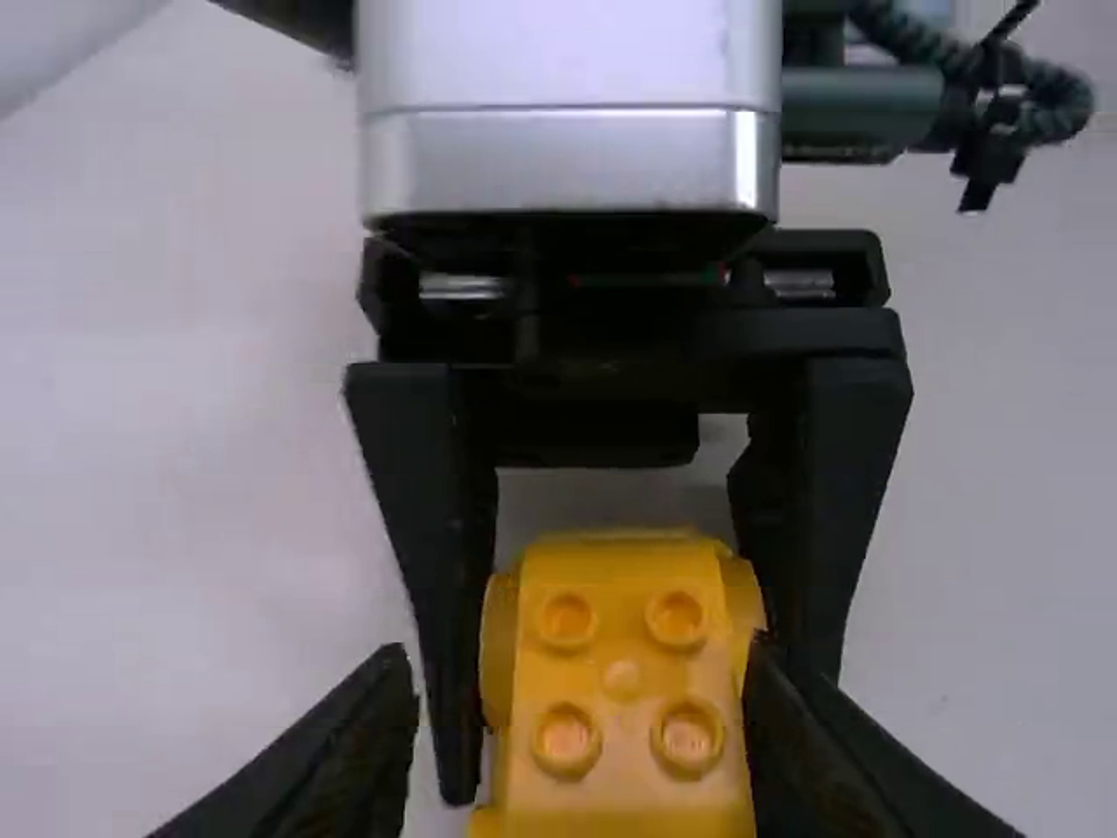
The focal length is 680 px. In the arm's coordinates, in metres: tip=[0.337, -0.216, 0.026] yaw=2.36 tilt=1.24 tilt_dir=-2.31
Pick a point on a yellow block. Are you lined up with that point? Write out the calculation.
Yellow block: at (623, 671)
Where the gripper would land if lowered straight down: (586, 702)
Error right in the picture: about 0.006 m
Error up in the picture: about 0.004 m
Picture right, in the arm's axes = (cos(yaw), sin(yaw)) = (cos(2.36), sin(2.36)) = (-0.710, 0.704)
Picture up, in the arm's axes = (-sin(yaw), cos(yaw)) = (-0.704, -0.710)
Move = error right * picture right + error up * picture up = 0.006 * (-0.710, 0.704) + 0.004 * (-0.704, -0.710) = (-0.007, 0.001) m
Target = tip + move = (0.337, -0.216) + (-0.007, 0.001) = (0.330, -0.215) m
Distance to move = sqrt((-0.007)^2 + 0.001^2) = 0.007 m
Lined up (within 0.02 m)? 0.007 < 0.02, so yes
